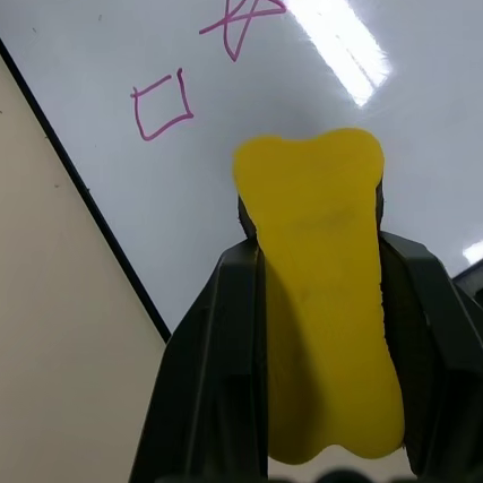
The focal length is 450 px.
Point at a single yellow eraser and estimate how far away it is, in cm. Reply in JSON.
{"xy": [320, 291], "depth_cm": 8.2}
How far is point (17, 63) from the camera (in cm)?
20.7
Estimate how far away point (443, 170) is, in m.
0.160
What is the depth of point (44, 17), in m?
0.204
